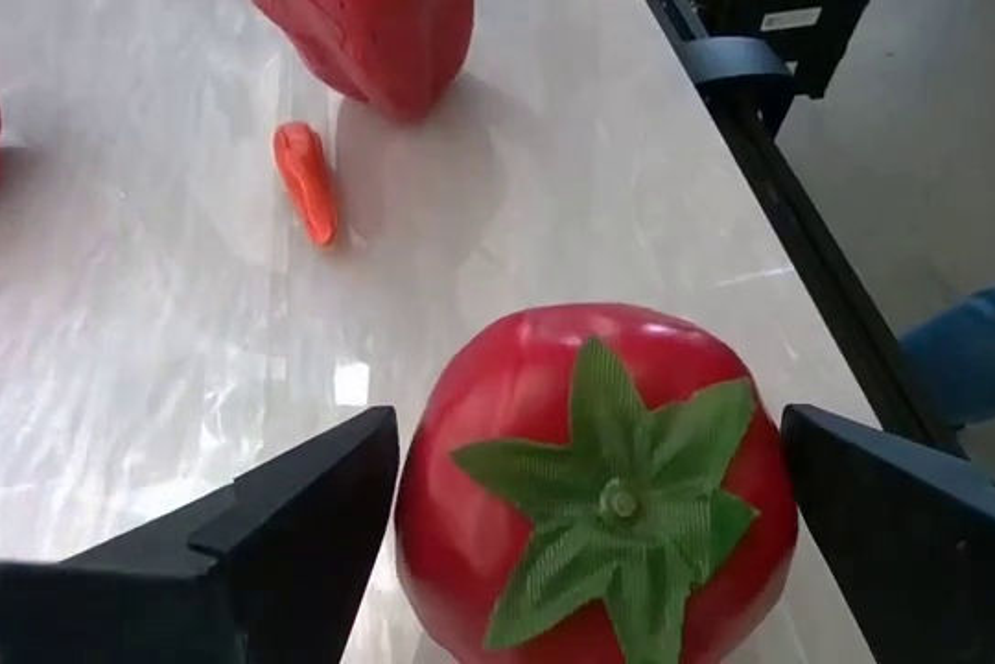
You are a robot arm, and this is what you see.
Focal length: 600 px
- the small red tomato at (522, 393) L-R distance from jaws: Left by 1 cm.
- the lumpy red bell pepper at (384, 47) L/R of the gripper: Left.
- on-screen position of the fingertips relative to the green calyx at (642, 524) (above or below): Above.
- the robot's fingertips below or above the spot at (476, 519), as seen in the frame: Above.
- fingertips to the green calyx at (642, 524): 3 cm.
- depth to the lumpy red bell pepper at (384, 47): 17 cm.
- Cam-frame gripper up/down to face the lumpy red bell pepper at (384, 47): Up.
